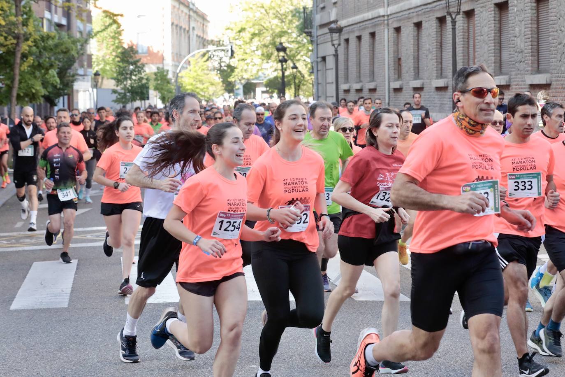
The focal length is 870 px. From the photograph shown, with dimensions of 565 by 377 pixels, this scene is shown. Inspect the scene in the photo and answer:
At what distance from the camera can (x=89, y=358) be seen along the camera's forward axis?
21.9 feet

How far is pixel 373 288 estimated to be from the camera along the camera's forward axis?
30.5 ft

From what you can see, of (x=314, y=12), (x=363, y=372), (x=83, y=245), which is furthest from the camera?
(x=314, y=12)

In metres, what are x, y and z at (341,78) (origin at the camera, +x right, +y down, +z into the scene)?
(2.55, -4.72, 37.16)

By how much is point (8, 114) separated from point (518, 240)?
2266cm

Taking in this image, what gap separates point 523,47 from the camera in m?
19.6

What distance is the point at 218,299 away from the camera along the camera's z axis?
5.32m

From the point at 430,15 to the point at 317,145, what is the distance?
18.5 m

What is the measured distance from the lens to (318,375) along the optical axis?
6.11m

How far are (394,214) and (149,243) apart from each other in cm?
190

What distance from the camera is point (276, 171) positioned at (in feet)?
19.2

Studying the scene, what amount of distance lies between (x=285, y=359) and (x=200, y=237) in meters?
1.76

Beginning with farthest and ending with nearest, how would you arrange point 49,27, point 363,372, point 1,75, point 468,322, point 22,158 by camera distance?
point 49,27
point 1,75
point 22,158
point 363,372
point 468,322

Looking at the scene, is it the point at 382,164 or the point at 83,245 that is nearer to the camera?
the point at 382,164

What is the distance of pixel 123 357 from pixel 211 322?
1.50 meters

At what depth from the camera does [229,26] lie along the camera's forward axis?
2254 inches

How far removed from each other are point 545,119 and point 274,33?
49.4 m

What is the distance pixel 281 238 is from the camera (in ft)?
18.8

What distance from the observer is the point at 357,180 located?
6645 mm

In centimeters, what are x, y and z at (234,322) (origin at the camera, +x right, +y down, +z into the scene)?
(-29, 79, 513)

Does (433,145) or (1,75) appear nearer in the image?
(433,145)

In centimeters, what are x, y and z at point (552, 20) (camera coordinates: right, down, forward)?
(568, -354, 1827)

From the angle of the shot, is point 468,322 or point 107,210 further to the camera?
point 107,210
